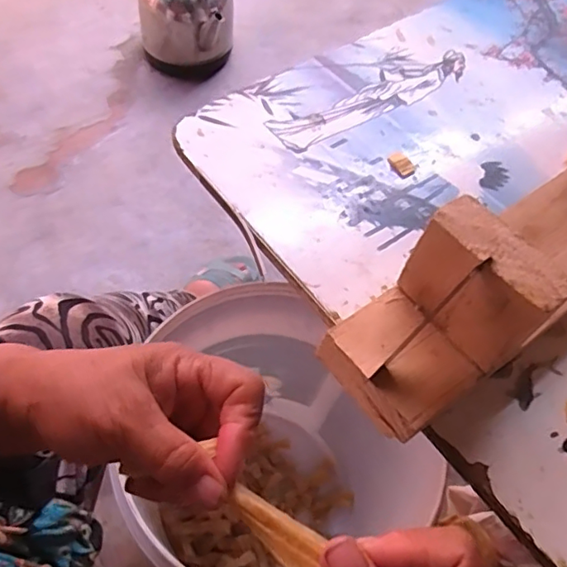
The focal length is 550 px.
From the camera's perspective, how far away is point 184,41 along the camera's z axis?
4.179ft

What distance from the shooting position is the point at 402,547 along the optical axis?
226 millimetres

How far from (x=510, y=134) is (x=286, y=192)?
22.5 cm

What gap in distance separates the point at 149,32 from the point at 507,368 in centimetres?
121.2

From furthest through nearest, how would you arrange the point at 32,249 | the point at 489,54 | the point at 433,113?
1. the point at 32,249
2. the point at 489,54
3. the point at 433,113

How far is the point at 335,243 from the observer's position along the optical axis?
1.476ft

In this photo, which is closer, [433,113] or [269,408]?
[433,113]

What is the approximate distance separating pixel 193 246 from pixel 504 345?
0.812m

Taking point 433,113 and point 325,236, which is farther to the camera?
point 433,113

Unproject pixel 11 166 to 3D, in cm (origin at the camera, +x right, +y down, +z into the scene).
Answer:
(-56.5, -24.1, 110.7)

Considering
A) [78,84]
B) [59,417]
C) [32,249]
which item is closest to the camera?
[59,417]

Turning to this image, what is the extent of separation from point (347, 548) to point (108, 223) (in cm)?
93.8

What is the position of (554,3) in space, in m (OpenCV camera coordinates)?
(0.303, -0.315, 0.674)

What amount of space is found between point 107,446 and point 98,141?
1.088 m

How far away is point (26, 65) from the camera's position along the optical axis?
1.287 meters

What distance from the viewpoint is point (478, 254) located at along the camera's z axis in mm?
317

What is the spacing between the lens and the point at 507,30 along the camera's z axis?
0.634 metres

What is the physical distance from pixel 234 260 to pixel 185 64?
0.570m

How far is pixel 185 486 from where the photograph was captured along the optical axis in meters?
0.231

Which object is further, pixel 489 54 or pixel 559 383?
pixel 489 54

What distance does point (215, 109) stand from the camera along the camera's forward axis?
525mm

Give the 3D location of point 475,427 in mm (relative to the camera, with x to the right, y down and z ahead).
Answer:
(127, 97, 372)

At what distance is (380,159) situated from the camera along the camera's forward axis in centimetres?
50.9
